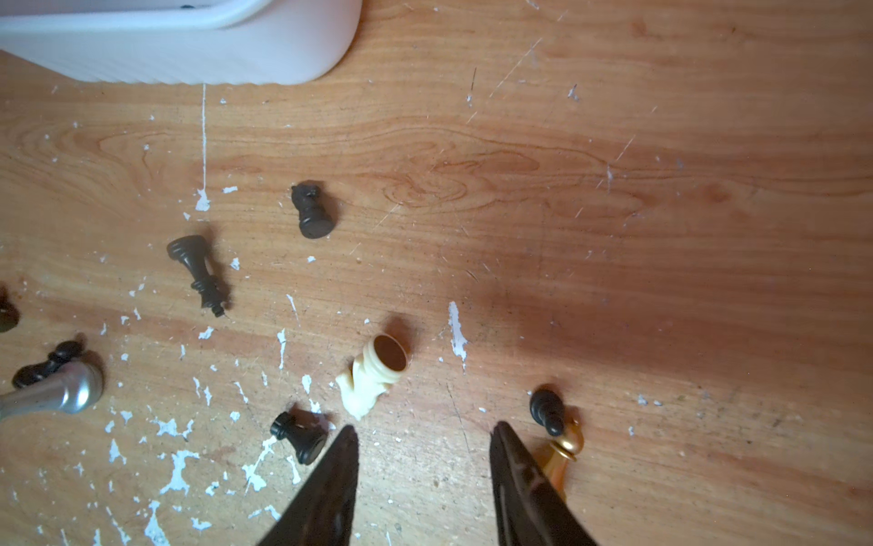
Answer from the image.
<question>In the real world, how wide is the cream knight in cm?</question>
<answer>2.3cm</answer>
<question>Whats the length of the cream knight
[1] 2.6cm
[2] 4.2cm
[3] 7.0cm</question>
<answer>2</answer>
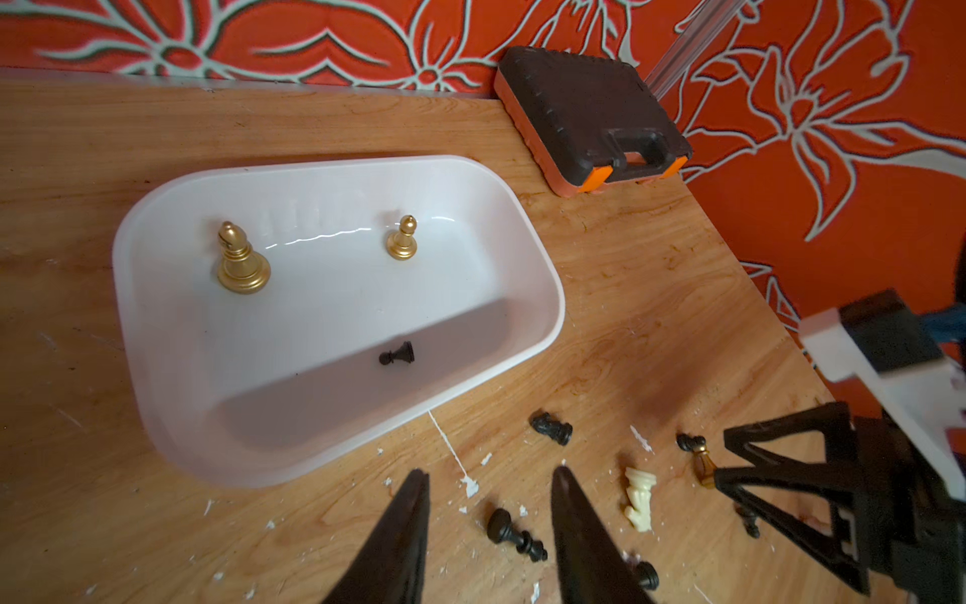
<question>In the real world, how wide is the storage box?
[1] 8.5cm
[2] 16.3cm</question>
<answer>2</answer>
